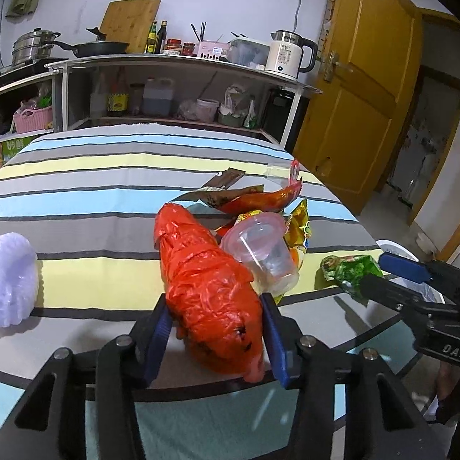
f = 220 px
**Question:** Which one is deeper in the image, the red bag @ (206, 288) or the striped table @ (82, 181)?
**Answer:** striped table

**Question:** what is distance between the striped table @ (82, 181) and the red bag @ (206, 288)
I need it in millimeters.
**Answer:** 220

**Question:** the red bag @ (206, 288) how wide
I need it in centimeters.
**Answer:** 4.5

